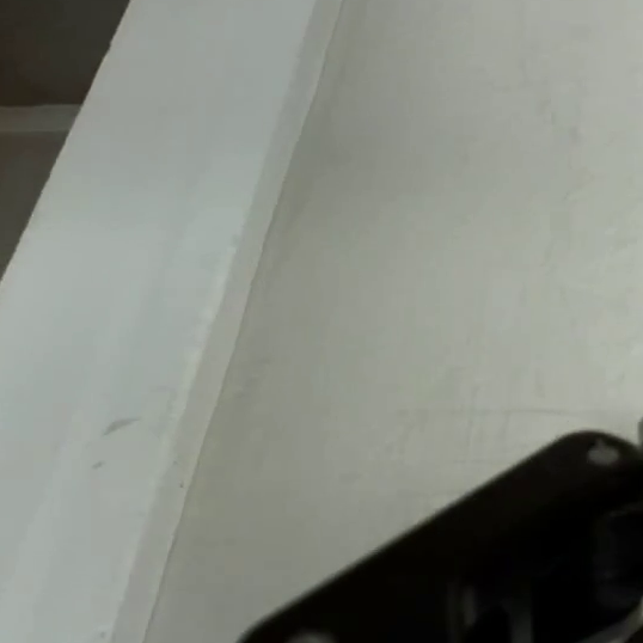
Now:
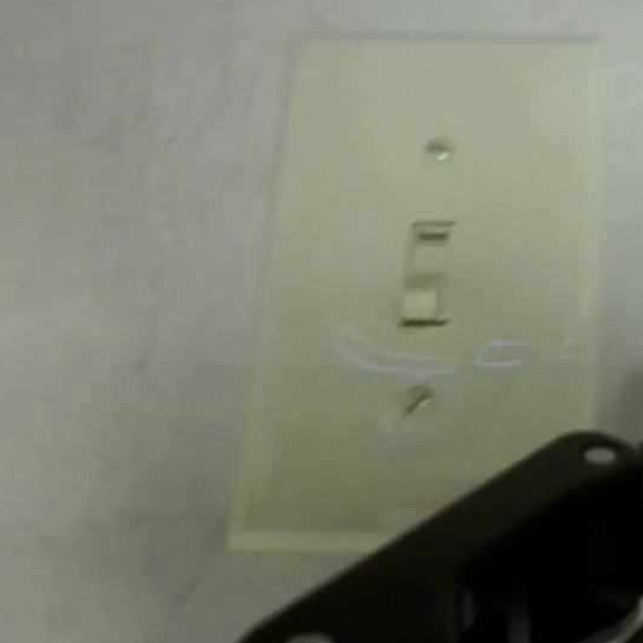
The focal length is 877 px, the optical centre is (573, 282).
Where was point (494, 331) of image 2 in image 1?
out of view
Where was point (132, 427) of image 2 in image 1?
out of view
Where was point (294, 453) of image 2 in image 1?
out of view
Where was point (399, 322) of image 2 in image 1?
out of view
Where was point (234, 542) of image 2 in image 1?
out of view
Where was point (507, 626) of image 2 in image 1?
on the gripper
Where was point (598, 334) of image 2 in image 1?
out of view
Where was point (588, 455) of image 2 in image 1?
on the gripper
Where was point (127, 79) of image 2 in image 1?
hidden
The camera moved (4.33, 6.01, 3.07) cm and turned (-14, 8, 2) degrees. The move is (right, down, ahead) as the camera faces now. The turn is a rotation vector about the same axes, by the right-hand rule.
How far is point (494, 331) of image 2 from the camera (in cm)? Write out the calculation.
In image 1: out of view, so can't triangulate
Estimated depth ≈ 20.6 cm
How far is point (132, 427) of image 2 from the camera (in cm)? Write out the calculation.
In image 1: out of view, so can't triangulate
Estimated depth ≈ 20.1 cm
